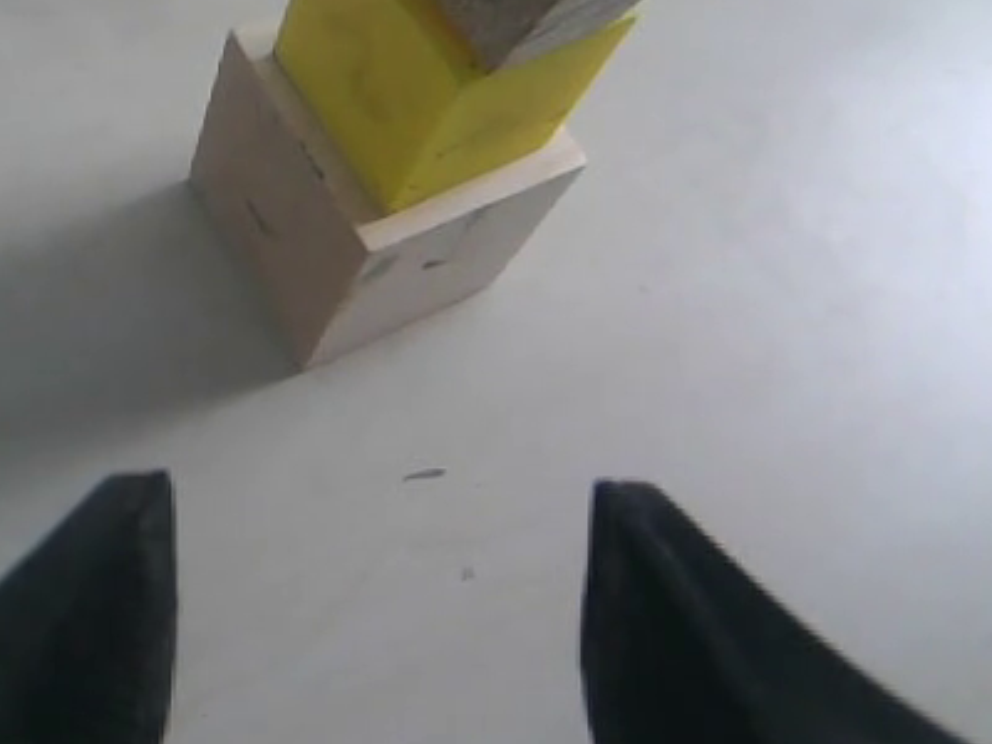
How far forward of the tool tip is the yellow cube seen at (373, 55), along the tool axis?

About 19.7cm.

